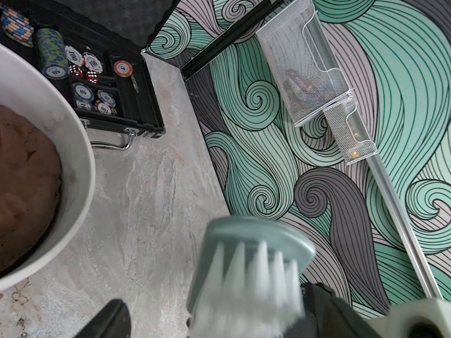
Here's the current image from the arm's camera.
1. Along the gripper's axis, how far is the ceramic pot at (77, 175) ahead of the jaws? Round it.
17 centimetres
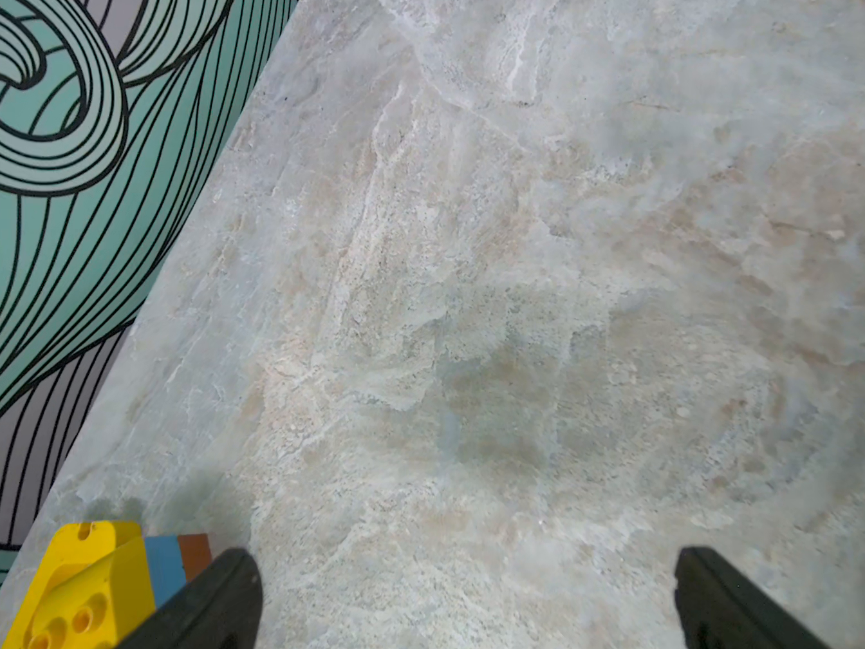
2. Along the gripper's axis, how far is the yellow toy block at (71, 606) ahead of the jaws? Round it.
3 centimetres
